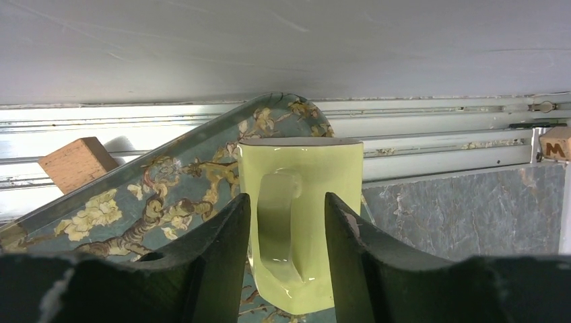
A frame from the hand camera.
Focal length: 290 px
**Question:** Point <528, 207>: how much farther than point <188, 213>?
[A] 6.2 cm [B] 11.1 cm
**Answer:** B

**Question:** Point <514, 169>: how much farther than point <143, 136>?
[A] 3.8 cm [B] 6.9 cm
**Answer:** B

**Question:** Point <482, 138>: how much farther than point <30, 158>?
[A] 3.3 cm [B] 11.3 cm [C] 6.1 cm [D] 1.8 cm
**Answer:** B

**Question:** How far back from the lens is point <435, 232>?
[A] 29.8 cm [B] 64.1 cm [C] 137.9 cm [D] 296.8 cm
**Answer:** A

